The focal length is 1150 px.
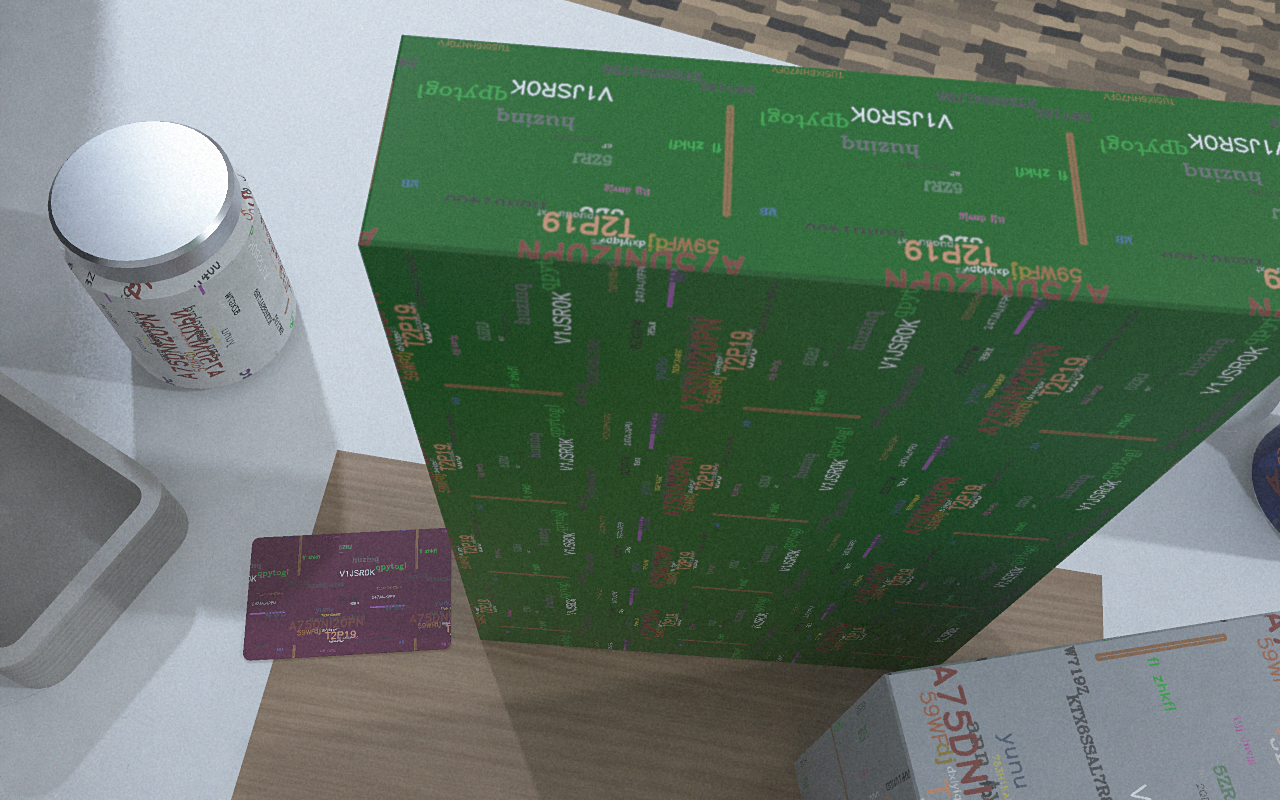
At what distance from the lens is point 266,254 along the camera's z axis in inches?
19.53

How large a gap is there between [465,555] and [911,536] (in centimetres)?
14.7

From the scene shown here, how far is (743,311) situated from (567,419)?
0.225ft

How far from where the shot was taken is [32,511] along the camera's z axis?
0.500 meters

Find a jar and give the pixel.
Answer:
(173, 252)

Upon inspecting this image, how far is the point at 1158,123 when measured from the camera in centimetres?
24.3

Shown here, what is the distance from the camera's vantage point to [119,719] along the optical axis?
1.528ft

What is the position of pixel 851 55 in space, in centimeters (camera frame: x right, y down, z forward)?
(29.3, -47.7, 158.9)

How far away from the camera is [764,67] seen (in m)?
0.245

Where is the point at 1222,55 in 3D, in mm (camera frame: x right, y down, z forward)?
(823, -487, 1620)

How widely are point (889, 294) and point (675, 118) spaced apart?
5.7 centimetres

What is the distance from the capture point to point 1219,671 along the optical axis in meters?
0.332

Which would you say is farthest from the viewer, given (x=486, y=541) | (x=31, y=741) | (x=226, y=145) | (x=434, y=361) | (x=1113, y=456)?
(x=226, y=145)

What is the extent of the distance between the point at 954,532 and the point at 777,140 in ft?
0.498

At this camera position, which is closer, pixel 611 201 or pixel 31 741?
pixel 611 201

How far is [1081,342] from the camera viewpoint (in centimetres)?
23.7

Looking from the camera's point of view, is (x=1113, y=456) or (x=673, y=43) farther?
(x=673, y=43)

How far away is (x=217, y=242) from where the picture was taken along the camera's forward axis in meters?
0.457
